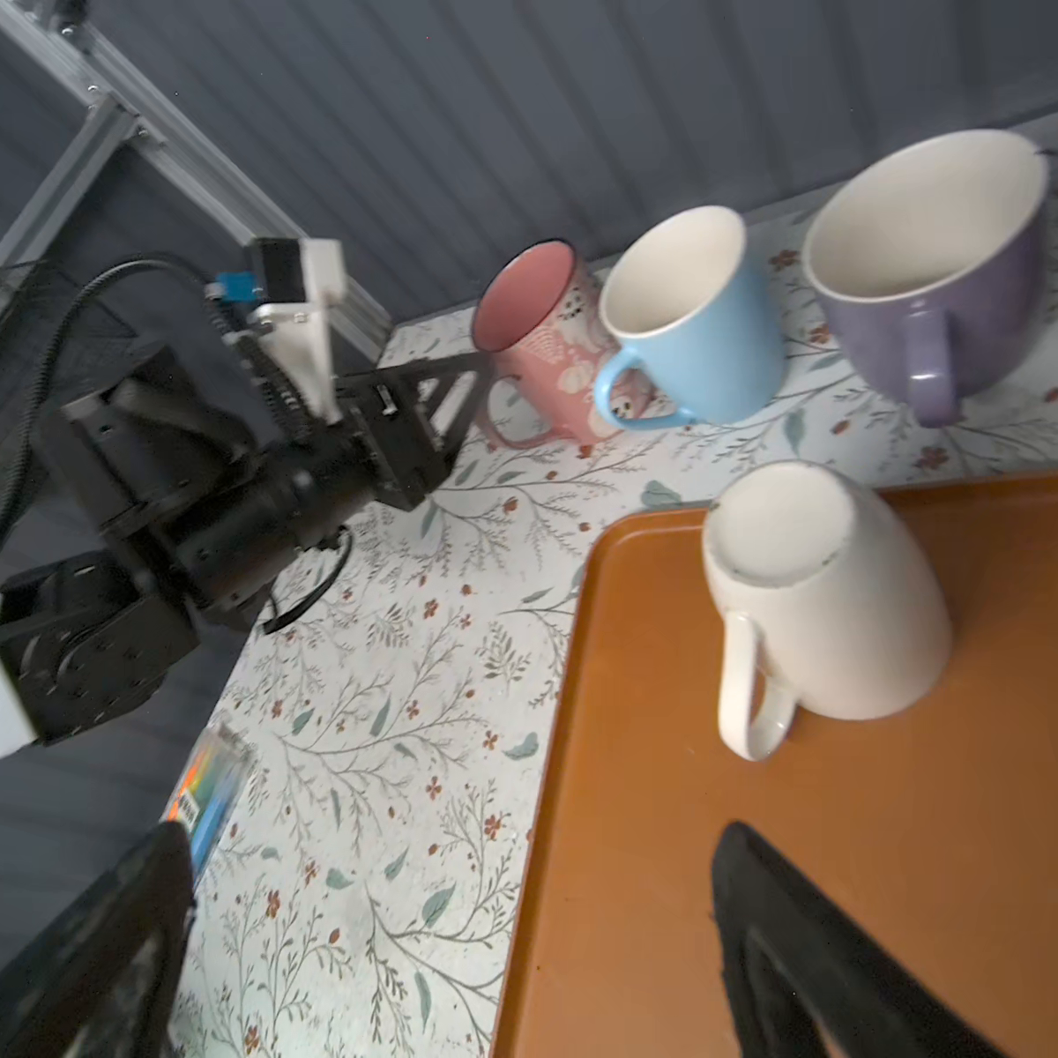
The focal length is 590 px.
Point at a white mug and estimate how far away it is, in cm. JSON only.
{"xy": [828, 605], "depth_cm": 21.0}
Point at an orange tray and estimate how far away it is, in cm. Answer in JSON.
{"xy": [1010, 825], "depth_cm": 22.0}
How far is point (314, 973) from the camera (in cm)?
41.1
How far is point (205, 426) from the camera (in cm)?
27.7
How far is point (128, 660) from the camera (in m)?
0.276
